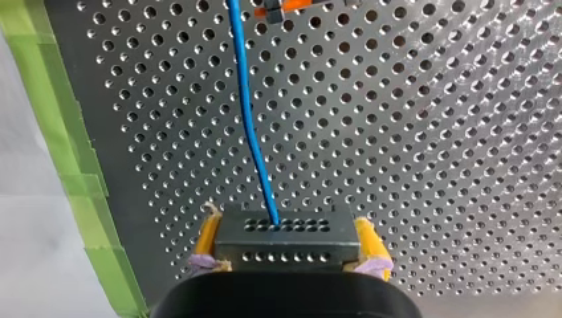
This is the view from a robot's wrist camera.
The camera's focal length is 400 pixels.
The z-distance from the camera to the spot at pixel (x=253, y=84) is 12.5 inches.
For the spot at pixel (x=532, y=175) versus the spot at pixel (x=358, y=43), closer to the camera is the spot at pixel (x=358, y=43).
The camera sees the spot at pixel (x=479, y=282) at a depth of 16.3 inches.
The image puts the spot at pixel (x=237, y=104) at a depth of 12.9 inches.
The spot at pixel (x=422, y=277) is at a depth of 16.4 inches.
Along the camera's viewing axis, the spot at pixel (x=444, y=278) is 16.4 inches out.
